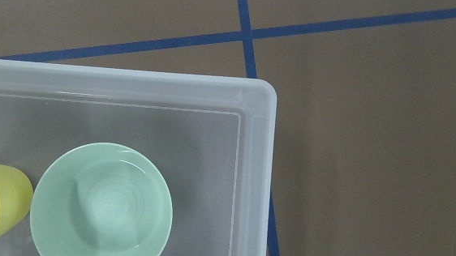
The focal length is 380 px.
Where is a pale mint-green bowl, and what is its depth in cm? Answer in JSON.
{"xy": [101, 211], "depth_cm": 36.3}
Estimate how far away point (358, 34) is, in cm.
38.0
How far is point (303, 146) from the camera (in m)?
0.369
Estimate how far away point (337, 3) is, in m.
0.384
